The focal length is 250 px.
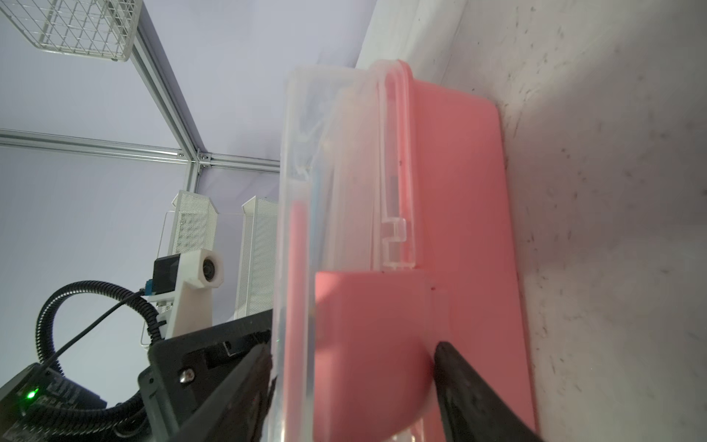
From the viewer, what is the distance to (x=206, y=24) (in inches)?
17.30

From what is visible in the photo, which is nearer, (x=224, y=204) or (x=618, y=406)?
(x=618, y=406)

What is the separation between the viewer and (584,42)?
0.371 feet

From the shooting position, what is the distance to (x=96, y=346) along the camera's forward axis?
0.601 metres

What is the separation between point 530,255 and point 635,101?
7.3 cm

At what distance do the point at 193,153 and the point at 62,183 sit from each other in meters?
0.342

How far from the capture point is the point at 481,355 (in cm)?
11.6

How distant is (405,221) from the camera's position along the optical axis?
0.112 m

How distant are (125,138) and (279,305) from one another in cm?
87.4

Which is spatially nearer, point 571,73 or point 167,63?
point 571,73

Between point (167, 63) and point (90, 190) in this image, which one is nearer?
point (167, 63)

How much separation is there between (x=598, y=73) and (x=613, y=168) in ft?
0.133

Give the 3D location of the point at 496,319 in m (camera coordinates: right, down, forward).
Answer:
(0.074, 0.048, 0.123)

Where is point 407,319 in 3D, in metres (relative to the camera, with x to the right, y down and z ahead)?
(0.021, 0.034, 0.088)

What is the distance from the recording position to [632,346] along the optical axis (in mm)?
93

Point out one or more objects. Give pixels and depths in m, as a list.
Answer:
- pink latch [367,306]: 0.084 m

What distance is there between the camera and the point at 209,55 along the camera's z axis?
1.616 ft

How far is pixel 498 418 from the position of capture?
60mm
